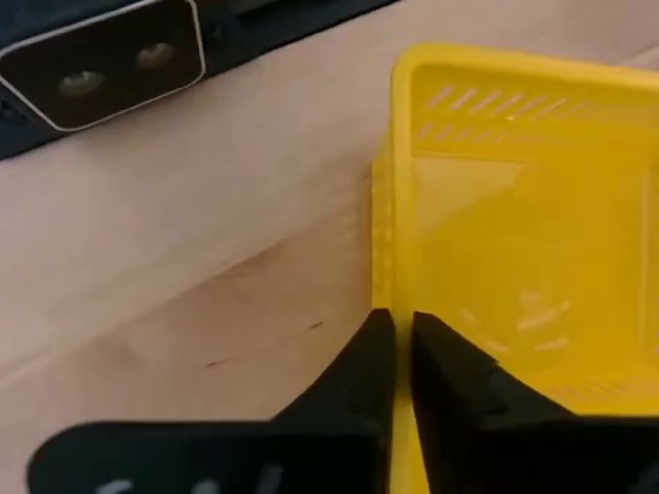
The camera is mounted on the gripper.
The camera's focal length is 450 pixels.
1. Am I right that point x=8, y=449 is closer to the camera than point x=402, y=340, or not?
nope
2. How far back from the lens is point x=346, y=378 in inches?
2.8
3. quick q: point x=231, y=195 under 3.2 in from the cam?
nope
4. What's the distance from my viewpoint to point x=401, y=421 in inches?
3.6
